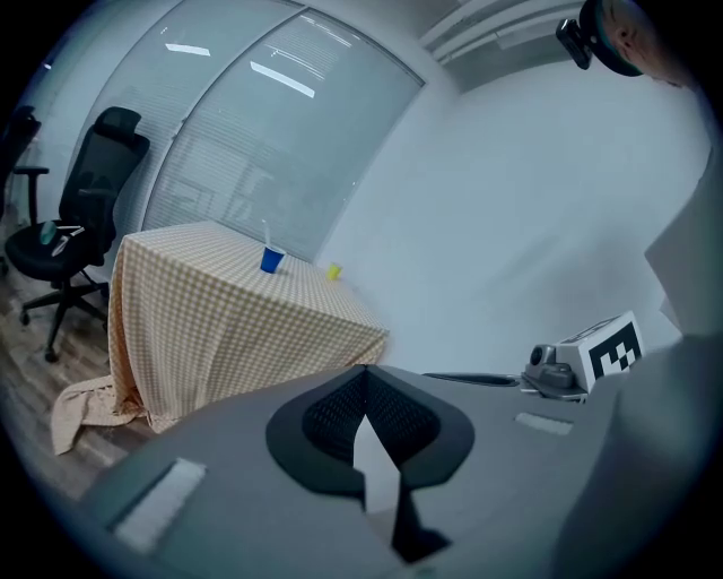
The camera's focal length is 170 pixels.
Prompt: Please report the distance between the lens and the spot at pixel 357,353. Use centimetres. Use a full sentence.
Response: The spot at pixel 357,353 lies at roughly 55.8 centimetres from the camera.

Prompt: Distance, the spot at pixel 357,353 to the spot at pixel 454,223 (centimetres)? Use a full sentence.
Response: distance from the spot at pixel 357,353 to the spot at pixel 454,223 is roughly 56.6 centimetres

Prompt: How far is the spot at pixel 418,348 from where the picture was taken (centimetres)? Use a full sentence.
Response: The camera sees the spot at pixel 418,348 at a depth of 55.0 centimetres.

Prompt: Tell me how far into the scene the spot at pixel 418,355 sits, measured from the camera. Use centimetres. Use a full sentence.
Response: The spot at pixel 418,355 has a depth from the camera of 54.2 centimetres.

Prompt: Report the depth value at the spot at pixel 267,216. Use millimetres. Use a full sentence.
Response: The range from the camera to the spot at pixel 267,216 is 808 millimetres.

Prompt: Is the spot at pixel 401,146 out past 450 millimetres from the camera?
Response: Yes.

